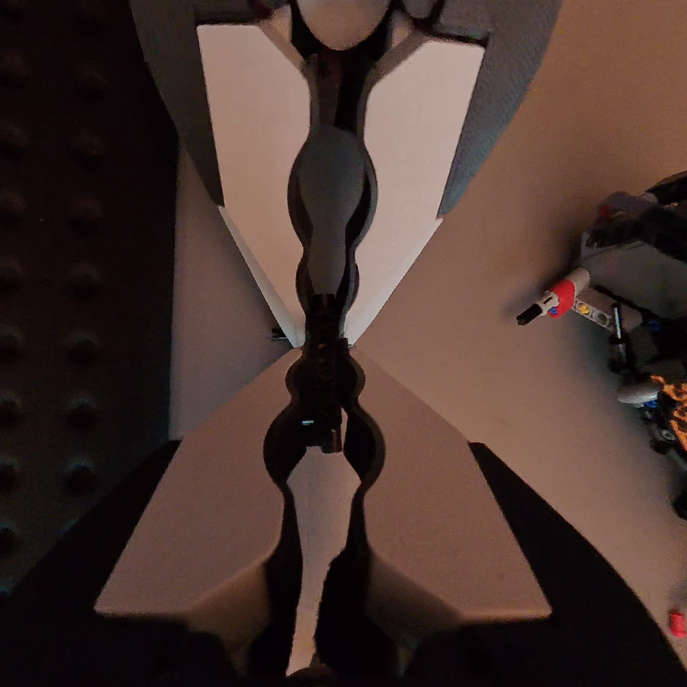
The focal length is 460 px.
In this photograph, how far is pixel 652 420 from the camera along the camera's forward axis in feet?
0.609

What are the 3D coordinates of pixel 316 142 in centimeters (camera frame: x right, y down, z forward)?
(-1.1, -7.6, 19.1)

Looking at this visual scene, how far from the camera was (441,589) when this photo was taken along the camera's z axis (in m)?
0.063

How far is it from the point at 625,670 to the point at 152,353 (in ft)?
0.503

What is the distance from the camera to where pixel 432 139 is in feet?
0.411

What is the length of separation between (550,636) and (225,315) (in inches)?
5.93

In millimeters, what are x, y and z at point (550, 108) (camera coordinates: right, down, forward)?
(84, -94, 209)

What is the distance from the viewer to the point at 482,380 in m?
0.197

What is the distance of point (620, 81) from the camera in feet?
0.706

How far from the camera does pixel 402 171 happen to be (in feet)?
0.425

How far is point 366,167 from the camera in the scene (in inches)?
5.16

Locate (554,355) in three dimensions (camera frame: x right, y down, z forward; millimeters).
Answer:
(89, 7, 203)

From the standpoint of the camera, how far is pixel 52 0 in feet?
0.520

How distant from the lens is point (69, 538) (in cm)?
6.8

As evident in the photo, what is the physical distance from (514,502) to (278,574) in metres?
0.042

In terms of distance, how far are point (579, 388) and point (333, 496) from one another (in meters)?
0.116

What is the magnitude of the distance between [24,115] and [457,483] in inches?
6.81
